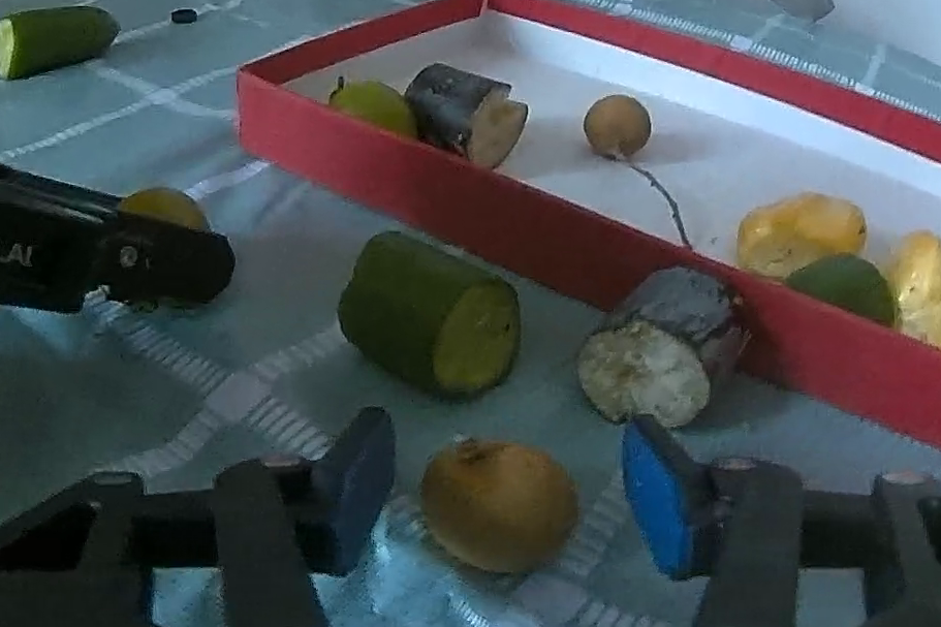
The real-world width of the small round yellow-brown fruit at pixel (501, 506) is close to three centimetres.
